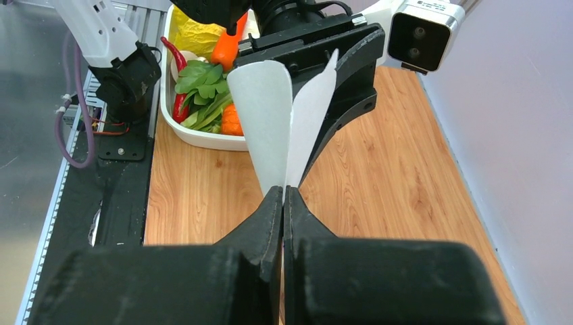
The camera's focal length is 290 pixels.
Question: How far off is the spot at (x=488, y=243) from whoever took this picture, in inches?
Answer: Around 25.2 in.

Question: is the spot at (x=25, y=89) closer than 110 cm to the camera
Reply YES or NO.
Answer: YES

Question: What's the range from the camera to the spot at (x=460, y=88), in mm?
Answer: That's 759 mm.

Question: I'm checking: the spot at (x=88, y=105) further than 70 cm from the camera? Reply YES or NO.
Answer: NO

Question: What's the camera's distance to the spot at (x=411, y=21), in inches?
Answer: That's 8.1 in.

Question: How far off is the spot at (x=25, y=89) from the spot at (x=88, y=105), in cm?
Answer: That's roughly 10.3 cm.

